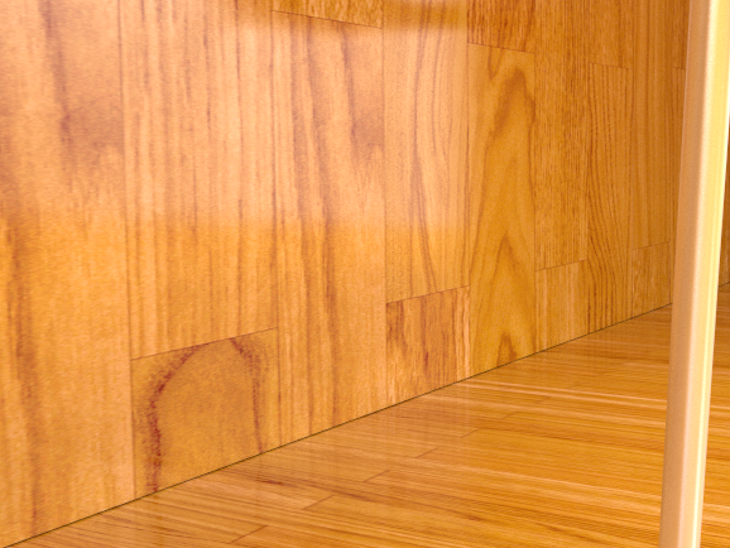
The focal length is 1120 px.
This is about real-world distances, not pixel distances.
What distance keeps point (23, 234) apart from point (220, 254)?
0.43 feet

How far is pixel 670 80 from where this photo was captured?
4.01 feet

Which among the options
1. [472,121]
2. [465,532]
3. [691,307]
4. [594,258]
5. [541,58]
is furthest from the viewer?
[594,258]

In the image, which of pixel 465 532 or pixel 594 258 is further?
pixel 594 258

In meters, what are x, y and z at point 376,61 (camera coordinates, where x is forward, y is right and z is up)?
(0.74, 0.01, 0.14)

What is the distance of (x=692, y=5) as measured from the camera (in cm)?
28

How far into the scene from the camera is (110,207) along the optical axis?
556 mm

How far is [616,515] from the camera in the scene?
0.53m

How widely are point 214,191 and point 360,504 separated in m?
0.19

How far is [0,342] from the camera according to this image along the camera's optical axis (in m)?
0.51

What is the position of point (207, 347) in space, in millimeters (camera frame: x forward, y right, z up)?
(619, -85, -40)

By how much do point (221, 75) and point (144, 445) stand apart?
0.66 ft

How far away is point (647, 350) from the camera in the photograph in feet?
3.19

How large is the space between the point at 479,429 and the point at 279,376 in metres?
0.13

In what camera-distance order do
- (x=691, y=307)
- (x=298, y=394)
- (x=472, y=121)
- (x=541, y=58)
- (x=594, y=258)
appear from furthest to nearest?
1. (x=594, y=258)
2. (x=541, y=58)
3. (x=472, y=121)
4. (x=298, y=394)
5. (x=691, y=307)

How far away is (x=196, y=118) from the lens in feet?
1.98

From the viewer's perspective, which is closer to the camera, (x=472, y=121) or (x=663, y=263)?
(x=472, y=121)

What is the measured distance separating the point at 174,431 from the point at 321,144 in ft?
0.66

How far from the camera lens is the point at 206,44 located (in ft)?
1.99

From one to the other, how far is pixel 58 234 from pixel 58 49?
0.28ft

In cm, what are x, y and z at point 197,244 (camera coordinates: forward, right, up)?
(61, -9, 2)

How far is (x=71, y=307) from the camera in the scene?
539mm

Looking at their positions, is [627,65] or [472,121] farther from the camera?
[627,65]
